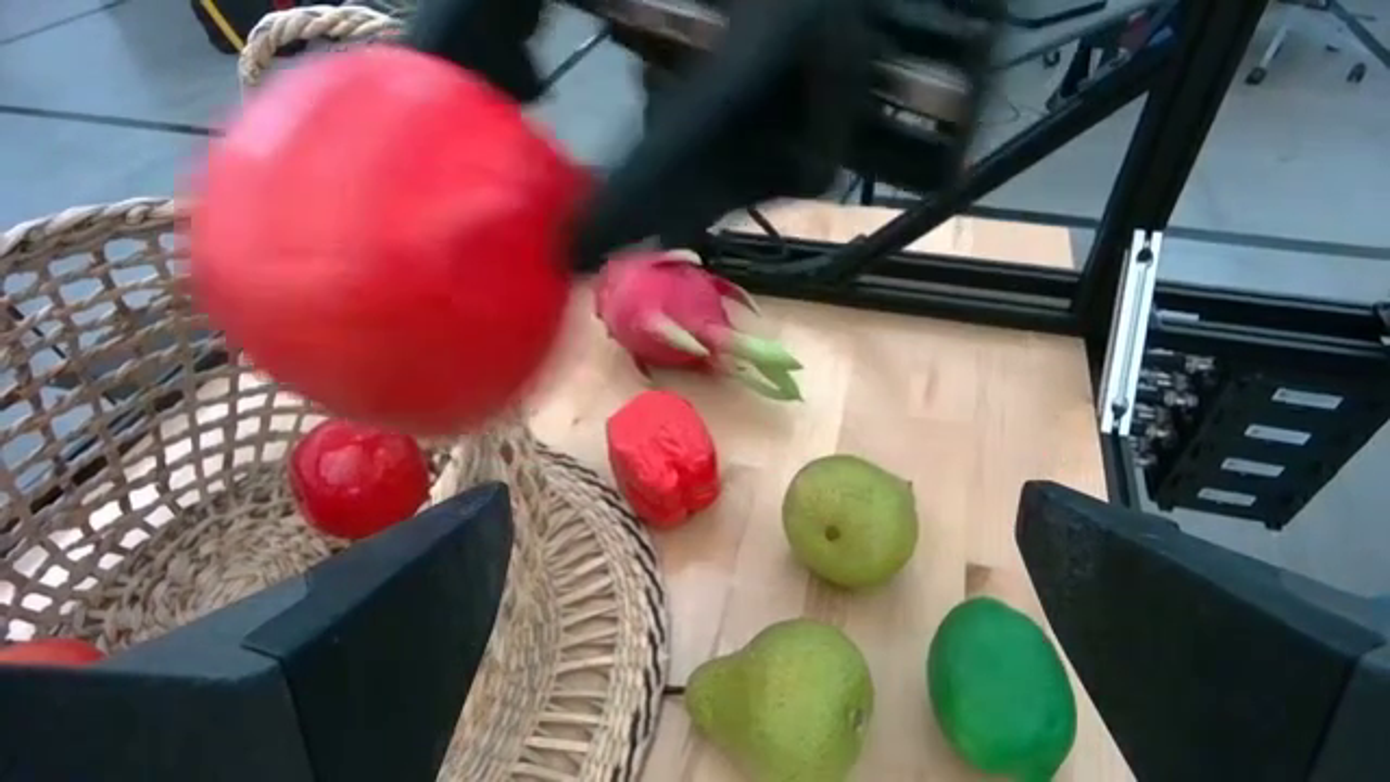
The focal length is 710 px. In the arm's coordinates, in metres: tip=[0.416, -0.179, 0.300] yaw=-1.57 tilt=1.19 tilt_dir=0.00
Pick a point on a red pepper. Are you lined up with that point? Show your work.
Red pepper: pixel (663, 459)
Where the gripper would land if lowered straight down: below the image
Offset right in the image ≈ -0.033 m
Offset up in the image ≈ 0.236 m
Image right, in the arm's axes = (cos(yaw), sin(yaw)) = (cos(-1.57), sin(-1.57)) = (0.001, -1.000)
Image up, in the arm's axes = (-sin(yaw), cos(yaw)) = (1.000, 0.001)
Move = offset right × image right + offset up × image up = -0.033 × (0.001, -1.000) + 0.236 × (1.000, 0.001) = (0.236, 0.033) m
New position = tip + move = (0.416, -0.179) + (0.236, 0.033) = (0.652, -0.146) m
Distance to move = √(0.236² + 0.033²) = 0.238 m
Lined up (within 0.02 m)? 0.238 ≥ 0.02, so no
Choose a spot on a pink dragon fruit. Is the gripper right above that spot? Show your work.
Pink dragon fruit: pixel (663, 307)
Where the gripper would land if lowered straight down: below the image
Offset right in the image ≈ -0.038 m
Offset up in the image ≈ 0.374 m
Image right, in the arm's axes = (cos(yaw), sin(yaw)) = (cos(-1.57), sin(-1.57)) = (0.001, -1.000)
Image up, in the arm's axes = (-sin(yaw), cos(yaw)) = (1.000, 0.001)
Move = offset right × image right + offset up × image up = -0.038 × (0.001, -1.000) + 0.374 × (1.000, 0.001) = (0.374, 0.038) m
New position = tip + move = (0.416, -0.179) + (0.374, 0.038) = (0.790, -0.141) m
Distance to move = √(0.374² + 0.038²) = 0.376 m
Lined up (within 0.02 m)? 0.376 ≥ 0.02, so no
